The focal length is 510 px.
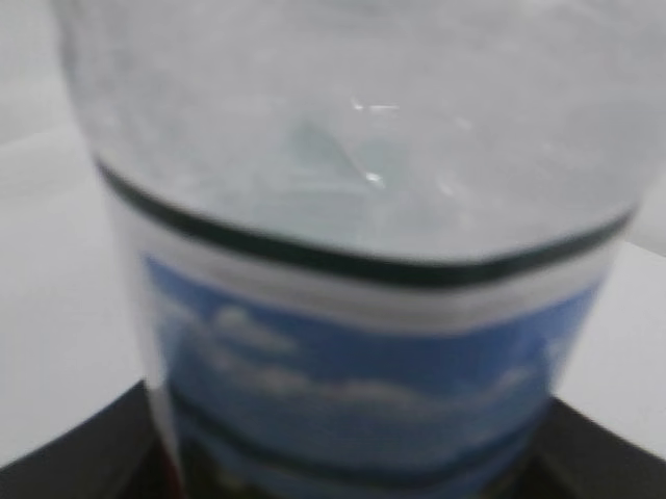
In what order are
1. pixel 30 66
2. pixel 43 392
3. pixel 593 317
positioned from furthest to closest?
pixel 30 66 > pixel 593 317 > pixel 43 392

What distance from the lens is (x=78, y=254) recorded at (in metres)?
0.305

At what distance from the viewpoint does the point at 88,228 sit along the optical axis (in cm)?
32.6

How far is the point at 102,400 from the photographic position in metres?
0.224

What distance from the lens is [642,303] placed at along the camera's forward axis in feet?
0.997

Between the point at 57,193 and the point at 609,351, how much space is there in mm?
356

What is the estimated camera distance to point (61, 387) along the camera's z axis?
0.229 metres

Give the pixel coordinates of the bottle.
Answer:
(364, 187)

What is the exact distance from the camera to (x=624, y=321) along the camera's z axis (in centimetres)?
29.0

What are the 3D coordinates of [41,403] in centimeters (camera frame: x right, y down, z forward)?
(-12.6, 7.5, 22.1)

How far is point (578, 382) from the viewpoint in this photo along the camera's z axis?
253 millimetres

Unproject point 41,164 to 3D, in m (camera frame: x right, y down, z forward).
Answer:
(-0.217, -0.049, 0.380)

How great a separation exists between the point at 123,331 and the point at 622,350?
259mm

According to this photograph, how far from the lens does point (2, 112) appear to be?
411mm

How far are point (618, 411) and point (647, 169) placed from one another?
0.179 m

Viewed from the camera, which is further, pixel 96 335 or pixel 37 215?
pixel 37 215

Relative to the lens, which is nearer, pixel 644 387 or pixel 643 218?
pixel 644 387

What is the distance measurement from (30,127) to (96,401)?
0.932 feet
